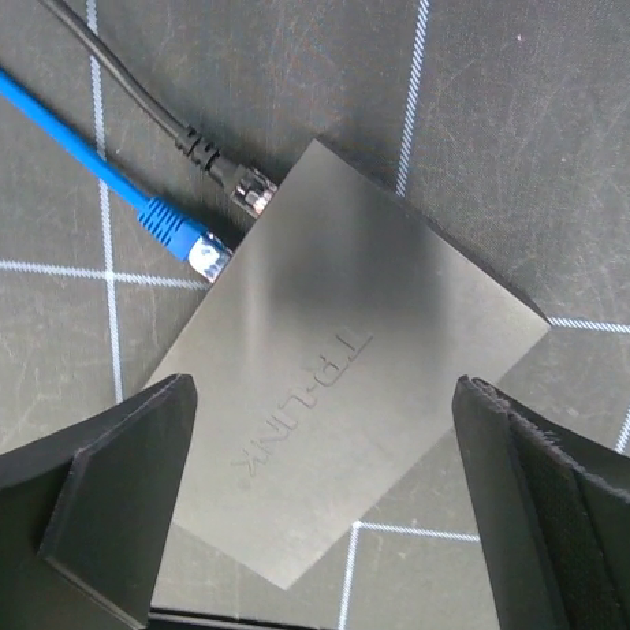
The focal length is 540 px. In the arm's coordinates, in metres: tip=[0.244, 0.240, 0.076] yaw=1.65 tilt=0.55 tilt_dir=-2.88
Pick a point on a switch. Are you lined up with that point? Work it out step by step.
Switch: at (324, 410)
Going straight down, the gripper lands at: (336, 343)
Gap right in the picture ≈ -0.004 m
Gap up in the picture ≈ -0.027 m
Picture right, in the arm's axes = (cos(yaw), sin(yaw)) = (cos(1.65), sin(1.65)) = (-0.079, 0.997)
Picture up, in the arm's axes = (-sin(yaw), cos(yaw)) = (-0.997, -0.079)
Move = gap right * picture right + gap up * picture up = -0.004 * (-0.079, 0.997) + (-0.027) * (-0.997, -0.079) = (0.027, -0.002) m
Goal = tip + move = (0.244, 0.240) + (0.027, -0.002) = (0.271, 0.238) m
Length of the move = sqrt(0.027^2 + (-0.002)^2) = 0.027 m
Lined up (within 0.02 m)? 0.027 >= 0.02, so no
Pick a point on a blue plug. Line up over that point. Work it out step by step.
Blue plug: at (185, 235)
Going straight down, the gripper lands at: (336, 343)
Gap right in the picture ≈ -0.053 m
Gap up in the picture ≈ 0.034 m
Picture right, in the arm's axes = (cos(yaw), sin(yaw)) = (cos(1.65), sin(1.65)) = (-0.079, 0.997)
Picture up, in the arm's axes = (-sin(yaw), cos(yaw)) = (-0.997, -0.079)
Move = gap right * picture right + gap up * picture up = -0.053 * (-0.079, 0.997) + 0.034 * (-0.997, -0.079) = (-0.030, -0.056) m
Goal = tip + move = (0.244, 0.240) + (-0.030, -0.056) = (0.214, 0.184) m
Length of the move = sqrt((-0.030)^2 + (-0.056)^2) = 0.064 m
Lined up before moving (within 0.02 m)? 0.064 >= 0.02, so no
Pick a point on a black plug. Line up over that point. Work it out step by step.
Black plug: at (242, 186)
Going straight down, the gripper lands at: (336, 343)
Gap right in the picture ≈ -0.032 m
Gap up in the picture ≈ 0.052 m
Picture right, in the arm's axes = (cos(yaw), sin(yaw)) = (cos(1.65), sin(1.65)) = (-0.079, 0.997)
Picture up, in the arm's axes = (-sin(yaw), cos(yaw)) = (-0.997, -0.079)
Move = gap right * picture right + gap up * picture up = -0.032 * (-0.079, 0.997) + 0.052 * (-0.997, -0.079) = (-0.049, -0.036) m
Goal = tip + move = (0.244, 0.240) + (-0.049, -0.036) = (0.195, 0.204) m
Length of the move = sqrt((-0.049)^2 + (-0.036)^2) = 0.061 m
Lined up before moving (within 0.02 m)? 0.061 >= 0.02, so no
